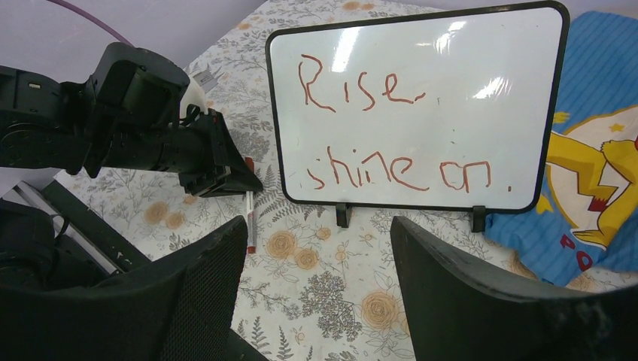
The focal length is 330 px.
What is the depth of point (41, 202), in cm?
55.0
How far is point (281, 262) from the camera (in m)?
0.410
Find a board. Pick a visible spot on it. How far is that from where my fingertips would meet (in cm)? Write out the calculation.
Where the fingertips would meet: pixel (320, 224), depth: about 14.9 cm
Board: pixel (413, 97), depth: about 34.5 cm
Forward = object depth - fingertip depth = 34.5 - 14.9 = 19.6 cm
Right of the fingertips: about 9.8 cm
Down from the fingertips: about -11.1 cm
Distance = sqrt(forward^2 + right^2 + down^2) = sqrt(19.6^2 + 9.8^2 + (-11.1)^2) = 24.6 cm
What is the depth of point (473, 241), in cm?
38.0
